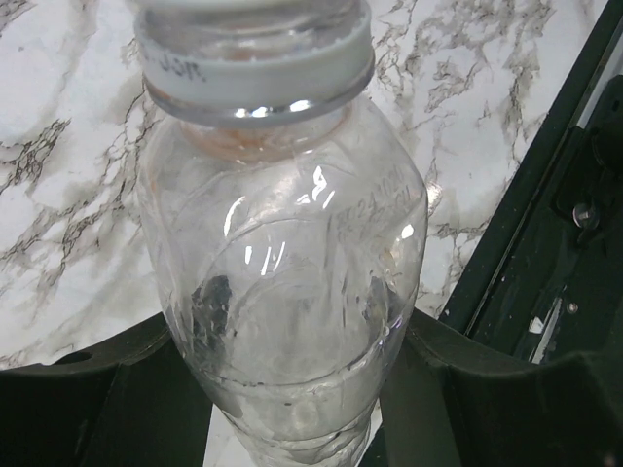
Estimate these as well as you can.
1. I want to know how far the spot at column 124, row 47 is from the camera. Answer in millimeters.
~355 millimeters
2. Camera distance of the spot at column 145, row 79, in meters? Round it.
~0.35 meters
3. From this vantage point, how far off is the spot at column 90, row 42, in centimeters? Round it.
~35 centimeters
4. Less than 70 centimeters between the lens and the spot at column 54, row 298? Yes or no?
yes
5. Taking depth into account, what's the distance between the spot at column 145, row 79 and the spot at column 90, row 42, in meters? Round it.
~0.06 meters
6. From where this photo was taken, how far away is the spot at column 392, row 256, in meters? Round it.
~0.36 meters
